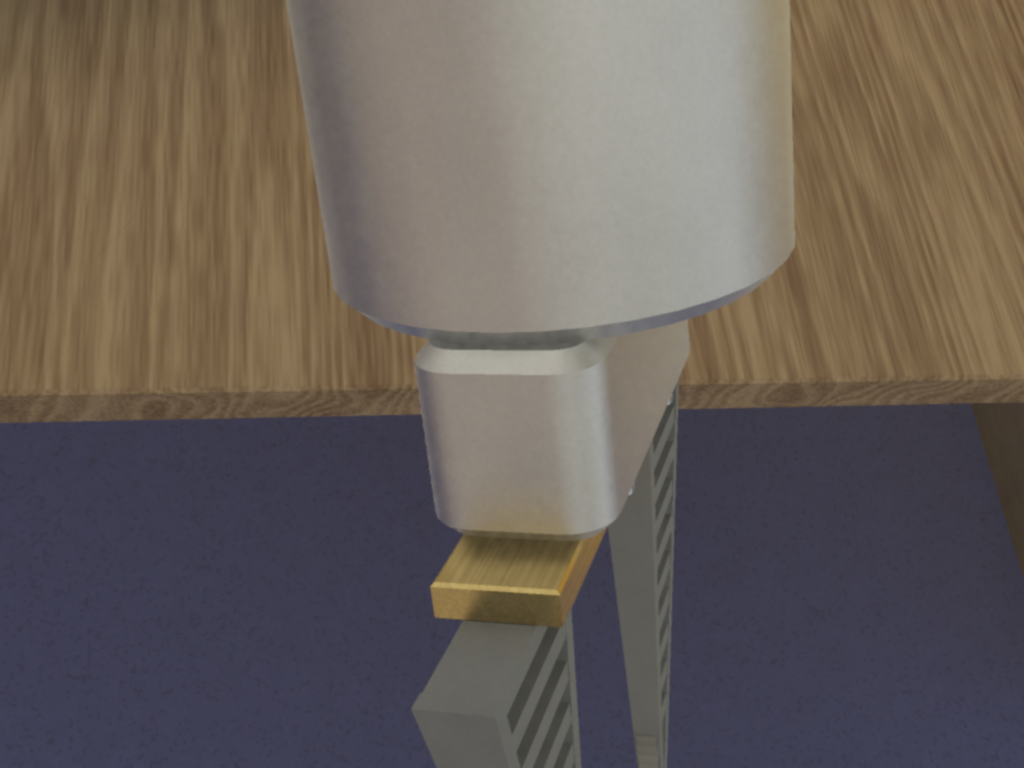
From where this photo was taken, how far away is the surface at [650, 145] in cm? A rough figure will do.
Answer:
17
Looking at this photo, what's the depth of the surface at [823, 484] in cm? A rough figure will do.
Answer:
144
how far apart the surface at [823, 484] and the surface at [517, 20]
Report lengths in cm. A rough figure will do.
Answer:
133
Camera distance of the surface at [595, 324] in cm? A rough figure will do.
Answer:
17
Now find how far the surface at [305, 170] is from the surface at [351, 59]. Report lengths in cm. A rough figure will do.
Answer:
48
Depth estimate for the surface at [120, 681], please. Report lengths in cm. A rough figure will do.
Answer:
122
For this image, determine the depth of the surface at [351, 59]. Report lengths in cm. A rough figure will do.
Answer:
17
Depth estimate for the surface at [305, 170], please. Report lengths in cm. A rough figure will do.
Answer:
64
